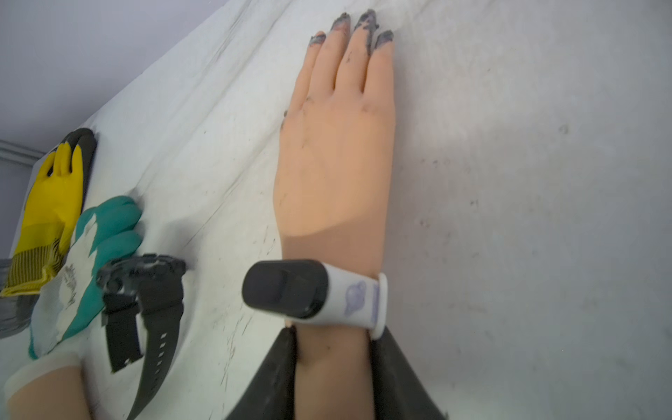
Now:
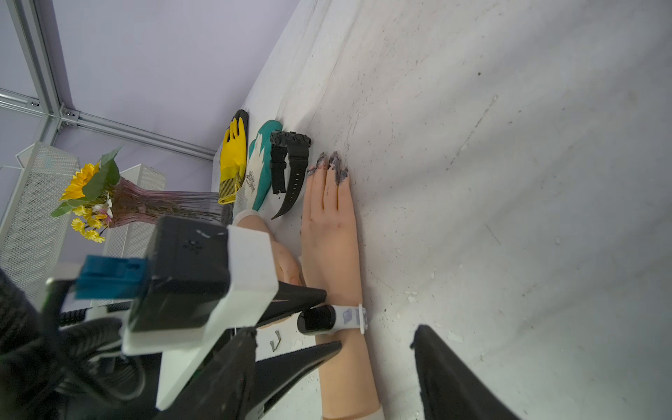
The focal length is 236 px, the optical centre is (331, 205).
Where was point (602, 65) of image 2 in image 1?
out of view
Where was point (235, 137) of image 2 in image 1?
[64, 174]
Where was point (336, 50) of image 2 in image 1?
[239, 156]
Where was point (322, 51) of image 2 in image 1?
[219, 137]
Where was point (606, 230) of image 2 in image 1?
out of view
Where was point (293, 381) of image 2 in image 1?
moved
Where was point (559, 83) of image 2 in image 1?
out of view
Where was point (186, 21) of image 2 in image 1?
out of view
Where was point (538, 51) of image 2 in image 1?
out of view
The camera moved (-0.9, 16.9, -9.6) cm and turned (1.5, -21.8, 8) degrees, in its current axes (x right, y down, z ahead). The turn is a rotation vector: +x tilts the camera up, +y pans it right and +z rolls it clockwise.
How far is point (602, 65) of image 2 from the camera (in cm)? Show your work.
Same point in image 1: out of view, so can't triangulate
Depth by eye: about 12.3 cm
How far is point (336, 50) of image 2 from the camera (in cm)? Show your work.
Same point in image 1: (239, 156)
Lens distortion: small, but non-square pixels can throw off triangulation
Depth by eye: about 32.1 cm
